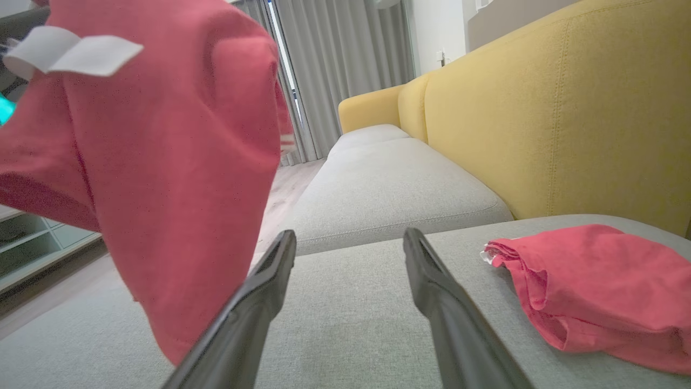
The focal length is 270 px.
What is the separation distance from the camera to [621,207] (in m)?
0.47

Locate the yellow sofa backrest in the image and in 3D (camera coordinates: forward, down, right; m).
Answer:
[539, 108], at (0.467, -0.194, 0.346)

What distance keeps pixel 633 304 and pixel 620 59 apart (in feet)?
1.39

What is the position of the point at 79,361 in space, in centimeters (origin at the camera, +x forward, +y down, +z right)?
(30.4, 17.6, -32.2)

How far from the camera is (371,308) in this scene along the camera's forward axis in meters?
0.28

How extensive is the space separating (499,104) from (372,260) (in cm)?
48.7

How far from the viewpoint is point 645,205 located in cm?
46.2

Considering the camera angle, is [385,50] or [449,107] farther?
[385,50]

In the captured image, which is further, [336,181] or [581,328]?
[336,181]

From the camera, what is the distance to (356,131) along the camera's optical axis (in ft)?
8.02

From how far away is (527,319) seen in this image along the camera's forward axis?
23.3 cm

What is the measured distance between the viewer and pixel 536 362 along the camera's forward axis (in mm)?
197

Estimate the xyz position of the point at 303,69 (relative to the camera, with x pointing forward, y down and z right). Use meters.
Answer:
(3.257, -1.801, -0.521)

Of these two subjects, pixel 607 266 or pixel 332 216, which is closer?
pixel 607 266

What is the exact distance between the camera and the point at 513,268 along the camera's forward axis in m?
0.23

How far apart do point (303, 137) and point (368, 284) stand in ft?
11.36

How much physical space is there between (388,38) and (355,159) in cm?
268.4

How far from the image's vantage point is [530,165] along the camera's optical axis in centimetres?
51.8
